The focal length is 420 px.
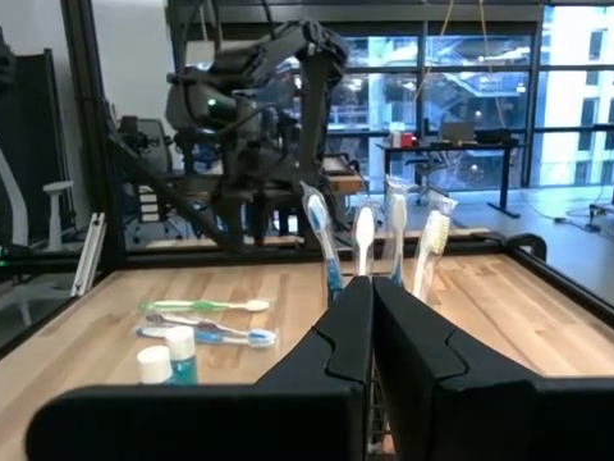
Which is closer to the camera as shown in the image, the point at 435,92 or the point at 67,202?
the point at 67,202

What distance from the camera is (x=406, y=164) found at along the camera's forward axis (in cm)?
420.7

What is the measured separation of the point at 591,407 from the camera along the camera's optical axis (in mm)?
33

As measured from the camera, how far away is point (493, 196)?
13.987 feet

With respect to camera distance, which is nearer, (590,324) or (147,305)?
(590,324)

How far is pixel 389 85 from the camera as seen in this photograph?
419.6cm

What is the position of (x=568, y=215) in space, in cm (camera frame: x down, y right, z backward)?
(-13.8, 245.5, -372.2)

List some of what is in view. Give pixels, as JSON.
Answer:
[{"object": "caddy", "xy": [377, 412]}]

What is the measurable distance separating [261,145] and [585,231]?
12.304 feet

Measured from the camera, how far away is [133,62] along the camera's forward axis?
3531 millimetres

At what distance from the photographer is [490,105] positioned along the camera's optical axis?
4.223 meters

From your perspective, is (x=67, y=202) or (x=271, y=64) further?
(x=67, y=202)

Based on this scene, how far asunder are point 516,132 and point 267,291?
174.28 inches

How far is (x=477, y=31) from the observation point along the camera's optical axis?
13.254ft

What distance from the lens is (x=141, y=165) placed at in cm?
73.2

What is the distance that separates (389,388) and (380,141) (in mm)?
4375

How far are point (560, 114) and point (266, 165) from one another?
4.716 m

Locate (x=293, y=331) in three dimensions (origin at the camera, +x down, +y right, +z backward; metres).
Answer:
(0.124, -0.015, -0.519)
